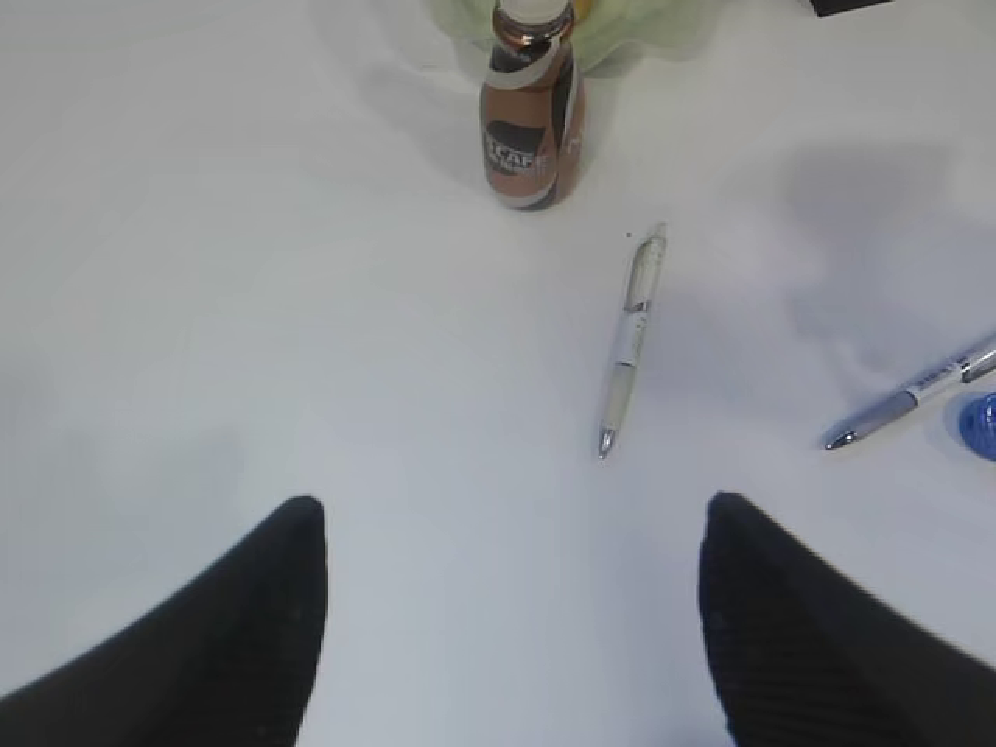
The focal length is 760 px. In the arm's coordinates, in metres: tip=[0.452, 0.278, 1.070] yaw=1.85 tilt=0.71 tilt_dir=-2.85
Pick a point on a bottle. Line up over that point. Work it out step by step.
Bottle: at (529, 126)
Going straight down, the gripper lands at: (510, 599)
Gap right in the image: about 0.009 m
Gap up in the image: about 0.225 m
Image right, in the arm's axes = (cos(yaw), sin(yaw)) = (cos(1.85), sin(1.85)) = (-0.276, 0.961)
Image up, in the arm's axes = (-sin(yaw), cos(yaw)) = (-0.961, -0.276)
Move = gap right * image right + gap up * image up = 0.009 * (-0.276, 0.961) + 0.225 * (-0.961, -0.276) = (-0.219, -0.053) m
Target = tip + move = (0.452, 0.278) + (-0.219, -0.053) = (0.233, 0.225) m
Distance to move = sqrt((-0.219)^2 + (-0.053)^2) = 0.225 m
Already lined up (within 0.02 m)? 0.225 >= 0.02, so no
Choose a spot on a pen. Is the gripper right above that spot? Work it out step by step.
Pen: at (631, 344)
Going straight down, the gripper lands at: (510, 599)
Gap right in the image: about 0.067 m
Gap up in the image: about 0.135 m
Image right, in the arm's axes = (cos(yaw), sin(yaw)) = (cos(1.85), sin(1.85)) = (-0.276, 0.961)
Image up, in the arm's axes = (-sin(yaw), cos(yaw)) = (-0.961, -0.276)
Move = gap right * image right + gap up * image up = 0.067 * (-0.276, 0.961) + 0.135 * (-0.961, -0.276) = (-0.148, 0.027) m
Target = tip + move = (0.452, 0.278) + (-0.148, 0.027) = (0.304, 0.305) m
Distance to move = sqrt((-0.148)^2 + 0.027^2) = 0.150 m
Lined up (within 0.02 m)? 0.150 >= 0.02, so no
